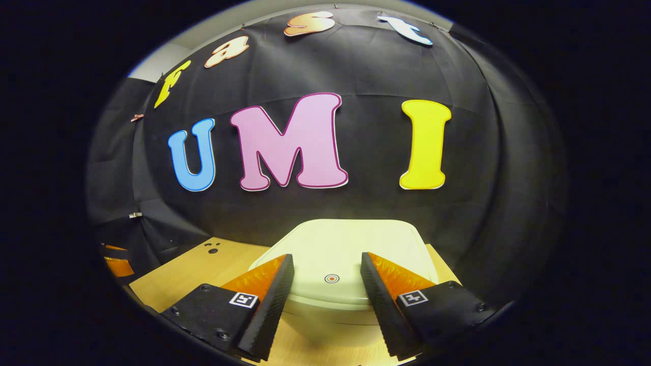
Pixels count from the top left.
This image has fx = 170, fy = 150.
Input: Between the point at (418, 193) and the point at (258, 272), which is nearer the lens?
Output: The point at (258, 272).
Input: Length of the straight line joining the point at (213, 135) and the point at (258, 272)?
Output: 55.4 cm.
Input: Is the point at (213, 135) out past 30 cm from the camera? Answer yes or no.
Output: Yes.
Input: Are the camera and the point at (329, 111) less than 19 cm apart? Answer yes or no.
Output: No.
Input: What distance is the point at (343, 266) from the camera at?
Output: 15.3 cm.
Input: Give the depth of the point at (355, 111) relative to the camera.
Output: 37.4 cm.
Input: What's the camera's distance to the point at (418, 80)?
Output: 30.4 cm.
